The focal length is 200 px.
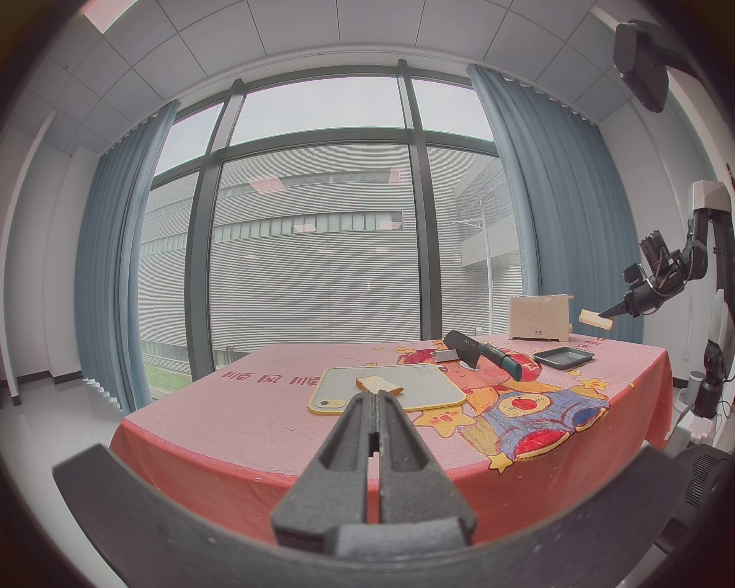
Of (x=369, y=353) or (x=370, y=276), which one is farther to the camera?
(x=370, y=276)

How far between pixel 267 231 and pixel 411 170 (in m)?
1.021

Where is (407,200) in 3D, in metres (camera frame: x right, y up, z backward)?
(0.253, 0.593, -1.195)

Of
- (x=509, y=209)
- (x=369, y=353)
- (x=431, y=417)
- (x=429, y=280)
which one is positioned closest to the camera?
(x=431, y=417)

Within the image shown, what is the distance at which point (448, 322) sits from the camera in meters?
1.144

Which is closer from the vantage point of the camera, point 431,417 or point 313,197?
point 431,417

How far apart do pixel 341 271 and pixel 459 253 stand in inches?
29.10

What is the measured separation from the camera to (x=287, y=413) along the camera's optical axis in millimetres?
265

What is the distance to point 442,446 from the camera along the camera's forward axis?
186 millimetres

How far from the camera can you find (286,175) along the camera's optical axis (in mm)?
1180

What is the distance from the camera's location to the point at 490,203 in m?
1.157

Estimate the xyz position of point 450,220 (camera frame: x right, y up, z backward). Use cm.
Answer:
(52.2, 45.9, -116.2)

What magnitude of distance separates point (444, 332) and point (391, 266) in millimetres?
510

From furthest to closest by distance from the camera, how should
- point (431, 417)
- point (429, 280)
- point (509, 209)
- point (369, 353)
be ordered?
point (509, 209)
point (429, 280)
point (369, 353)
point (431, 417)

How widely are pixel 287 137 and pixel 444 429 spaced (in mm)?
1669

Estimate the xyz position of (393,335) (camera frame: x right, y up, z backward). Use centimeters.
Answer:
(15.5, -25.6, -118.0)

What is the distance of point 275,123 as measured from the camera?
1.183 meters

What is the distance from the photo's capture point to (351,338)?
1.178 metres

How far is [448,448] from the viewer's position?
181 millimetres

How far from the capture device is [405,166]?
119.7 cm

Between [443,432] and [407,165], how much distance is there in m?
1.441

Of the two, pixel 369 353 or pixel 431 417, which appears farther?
pixel 369 353

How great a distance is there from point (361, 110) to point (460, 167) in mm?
869
